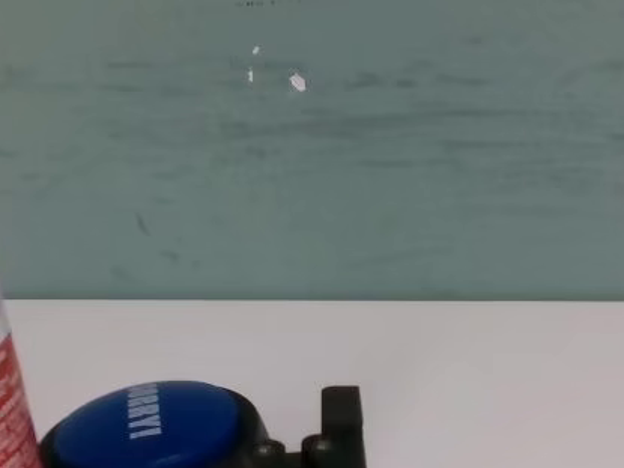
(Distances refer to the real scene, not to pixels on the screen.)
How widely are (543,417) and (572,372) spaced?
0.045 meters

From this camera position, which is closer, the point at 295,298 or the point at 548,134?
the point at 548,134

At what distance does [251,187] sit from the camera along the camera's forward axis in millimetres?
513

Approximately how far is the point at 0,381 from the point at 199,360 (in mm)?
213

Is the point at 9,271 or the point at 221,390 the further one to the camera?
the point at 9,271

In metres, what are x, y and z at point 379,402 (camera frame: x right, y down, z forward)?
(0.029, 0.073, 0.391)

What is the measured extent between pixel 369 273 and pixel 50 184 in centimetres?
20.0

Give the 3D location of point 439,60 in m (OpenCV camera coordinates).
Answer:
(0.064, -0.087, 0.463)

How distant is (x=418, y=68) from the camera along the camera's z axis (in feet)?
1.533

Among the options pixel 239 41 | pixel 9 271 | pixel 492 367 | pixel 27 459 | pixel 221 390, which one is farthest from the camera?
pixel 9 271

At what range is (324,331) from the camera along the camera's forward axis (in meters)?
0.474

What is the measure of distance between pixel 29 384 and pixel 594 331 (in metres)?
0.278

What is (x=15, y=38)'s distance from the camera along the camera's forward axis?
1.723 ft

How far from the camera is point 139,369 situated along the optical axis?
451 mm

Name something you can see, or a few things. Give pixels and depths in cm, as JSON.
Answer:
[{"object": "button", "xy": [151, 432], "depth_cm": 30.1}]

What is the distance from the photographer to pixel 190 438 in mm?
298

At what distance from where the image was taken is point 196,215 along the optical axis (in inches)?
20.79

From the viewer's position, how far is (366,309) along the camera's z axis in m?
0.499
